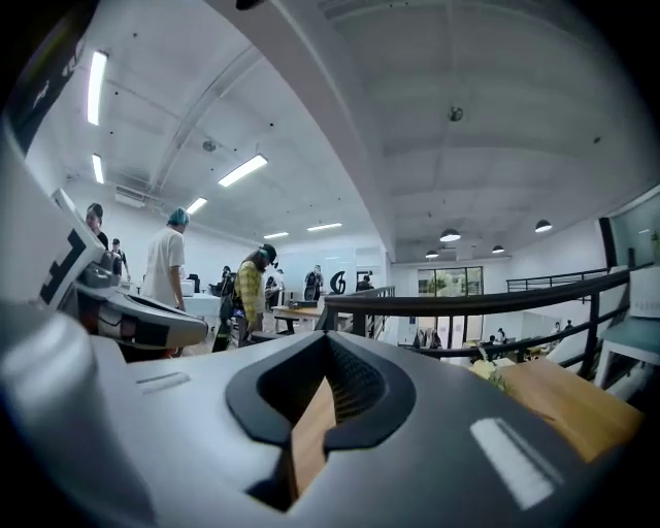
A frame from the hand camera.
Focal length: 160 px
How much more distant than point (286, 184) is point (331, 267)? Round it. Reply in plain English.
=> 6 ft, approximately.
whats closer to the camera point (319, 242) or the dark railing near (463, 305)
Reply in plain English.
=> That would be the dark railing near (463, 305).
